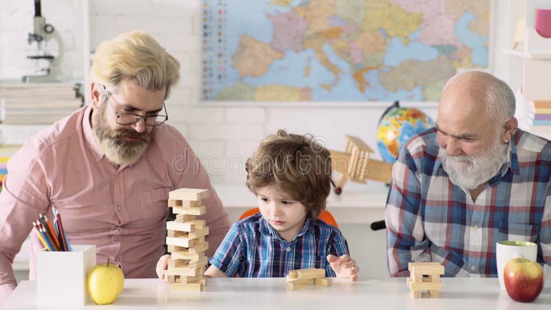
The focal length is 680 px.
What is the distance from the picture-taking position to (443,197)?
2090mm

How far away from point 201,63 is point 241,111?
0.33m

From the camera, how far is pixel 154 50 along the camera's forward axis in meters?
2.24

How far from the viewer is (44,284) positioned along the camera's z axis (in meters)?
1.56

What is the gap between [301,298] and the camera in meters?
1.60

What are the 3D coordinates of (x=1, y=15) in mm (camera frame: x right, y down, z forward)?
(-1397, -712, 3449)

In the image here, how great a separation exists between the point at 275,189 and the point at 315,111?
1.70 metres

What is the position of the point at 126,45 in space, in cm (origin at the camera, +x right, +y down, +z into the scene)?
(-49, -36, 221)

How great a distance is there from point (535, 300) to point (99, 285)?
1.01 metres

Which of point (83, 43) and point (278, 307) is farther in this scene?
point (83, 43)

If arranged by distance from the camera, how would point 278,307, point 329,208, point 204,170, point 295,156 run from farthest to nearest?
point 329,208 > point 204,170 > point 295,156 > point 278,307

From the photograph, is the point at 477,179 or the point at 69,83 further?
the point at 69,83

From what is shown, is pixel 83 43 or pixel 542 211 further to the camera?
pixel 83 43

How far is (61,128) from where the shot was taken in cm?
228

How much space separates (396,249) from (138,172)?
89cm

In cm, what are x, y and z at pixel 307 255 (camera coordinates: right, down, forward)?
(10, 30, 202)

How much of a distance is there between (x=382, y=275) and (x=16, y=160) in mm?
1927

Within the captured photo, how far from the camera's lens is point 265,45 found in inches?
140

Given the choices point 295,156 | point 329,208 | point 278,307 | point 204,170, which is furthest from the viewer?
point 329,208

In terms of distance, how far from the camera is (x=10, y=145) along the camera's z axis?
3.49 m

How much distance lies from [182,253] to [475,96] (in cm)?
97

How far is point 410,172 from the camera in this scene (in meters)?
2.11

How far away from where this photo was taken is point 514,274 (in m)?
1.55
